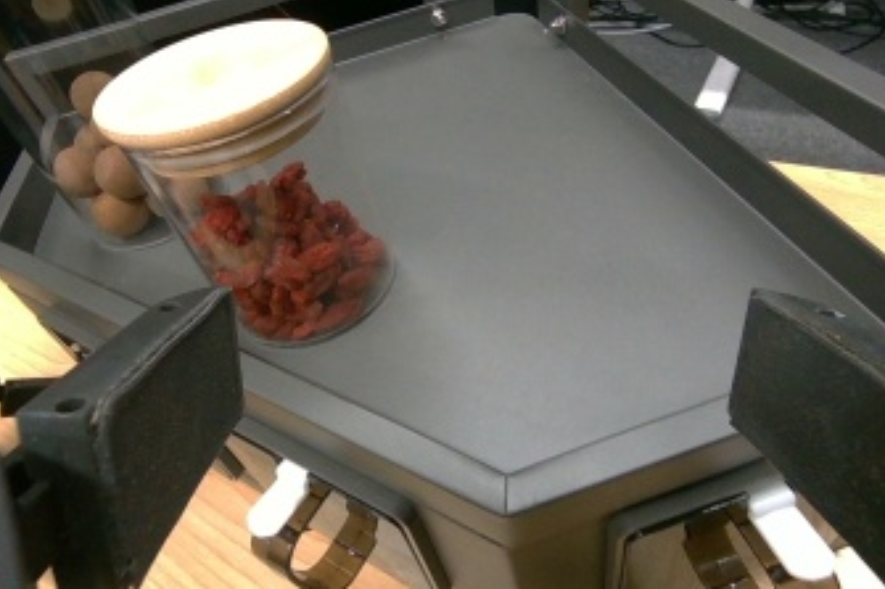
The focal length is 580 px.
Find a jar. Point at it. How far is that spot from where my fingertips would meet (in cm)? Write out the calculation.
Where the fingertips would meet: at (479, 316), depth ~ 11.2 cm
Jar: at (212, 109), depth ~ 14.1 cm
Ahead = object depth - fingertip depth = 14.1 - 11.2 = 2.9 cm
Right of the fingertips ~ -6.3 cm
Down from the fingertips ~ -4.9 cm
Total distance = sqrt(ahead**2 + right**2 + down**2) = sqrt(2.9**2 + (-6.3)**2 + (-4.9)**2) = 8.5 cm
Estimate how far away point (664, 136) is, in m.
0.243
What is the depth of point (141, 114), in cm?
14.6
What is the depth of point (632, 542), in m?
0.143
